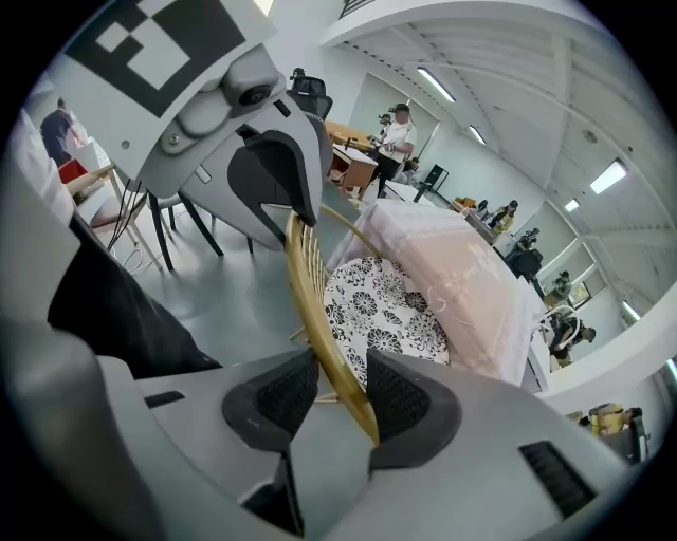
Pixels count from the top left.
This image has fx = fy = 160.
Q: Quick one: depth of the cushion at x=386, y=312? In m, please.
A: ~0.442 metres
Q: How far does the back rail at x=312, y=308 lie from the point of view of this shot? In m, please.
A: ~0.114 metres
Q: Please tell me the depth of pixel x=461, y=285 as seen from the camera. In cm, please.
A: ~32.1 centimetres
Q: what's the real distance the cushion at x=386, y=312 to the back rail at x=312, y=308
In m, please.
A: ~0.373 metres
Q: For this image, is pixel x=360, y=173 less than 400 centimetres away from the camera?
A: yes
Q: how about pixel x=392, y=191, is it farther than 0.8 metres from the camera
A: yes
